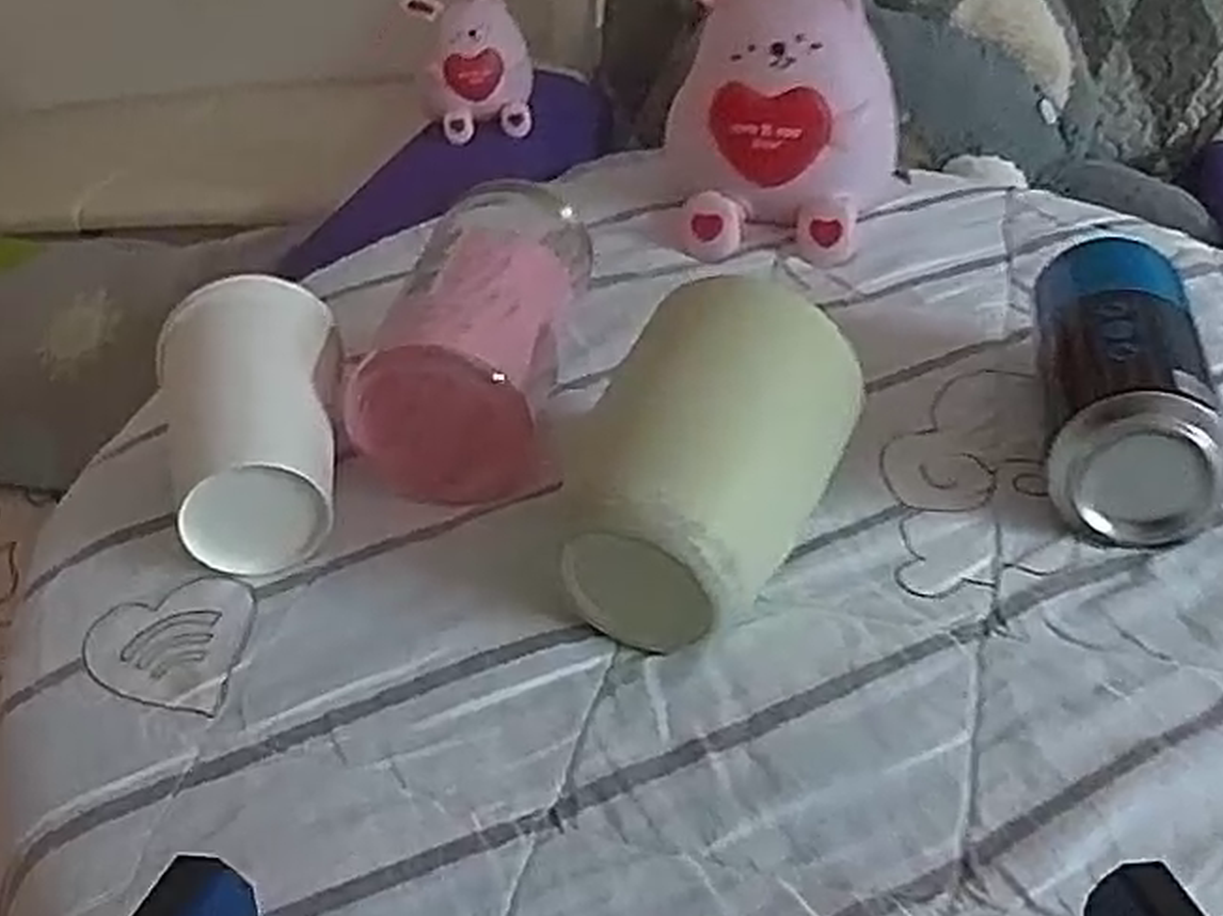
Query: With y measured upward from the image's bottom edge, which of the pink plush rabbit or the pale green cup at pixel (x=715, y=465) comes first when sorting by y ascending?
Result: The pale green cup
Query: With the camera turned upside down around its lens axis, which side of the pink plush rabbit would the white paper cup at pixel (x=254, y=427) be on, left or right?
Result: Right
Query: If I stand where the camera is, which way do I move my hand to go from the pale green cup at pixel (x=715, y=465) to the white paper cup at pixel (x=254, y=427), left or right?
Result: Left
